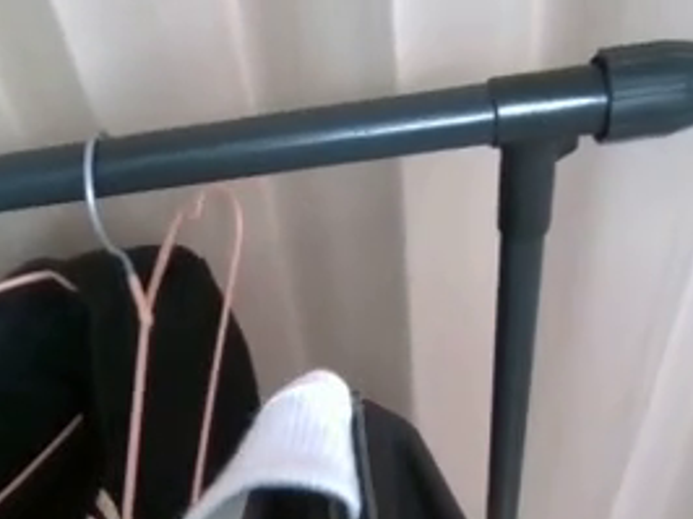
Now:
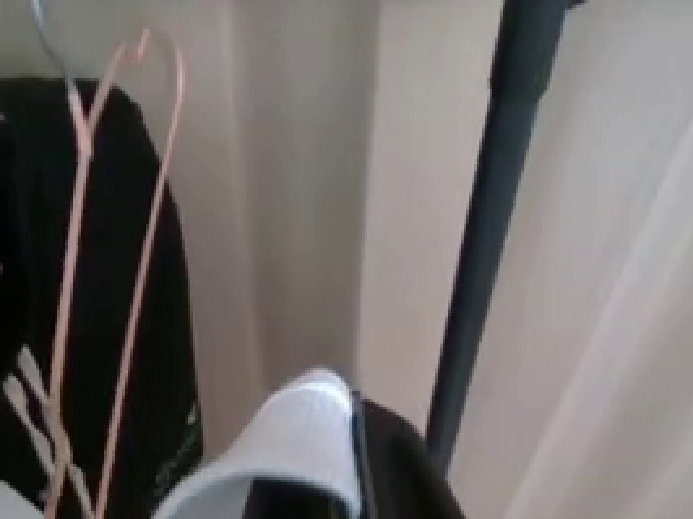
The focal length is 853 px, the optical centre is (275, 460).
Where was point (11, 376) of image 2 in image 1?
[90, 518]
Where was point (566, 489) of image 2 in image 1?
out of view
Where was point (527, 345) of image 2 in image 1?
[586, 420]
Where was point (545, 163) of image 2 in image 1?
[578, 255]
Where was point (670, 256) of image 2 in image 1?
out of view
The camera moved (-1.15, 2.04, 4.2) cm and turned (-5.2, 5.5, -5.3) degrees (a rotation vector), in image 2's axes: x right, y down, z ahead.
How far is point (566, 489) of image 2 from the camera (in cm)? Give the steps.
In image 1: out of view, so can't triangulate
Depth by eye ≈ 107.5 cm
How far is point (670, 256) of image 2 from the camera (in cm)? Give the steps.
In image 1: out of view, so can't triangulate
Depth by eye ≈ 73.5 cm
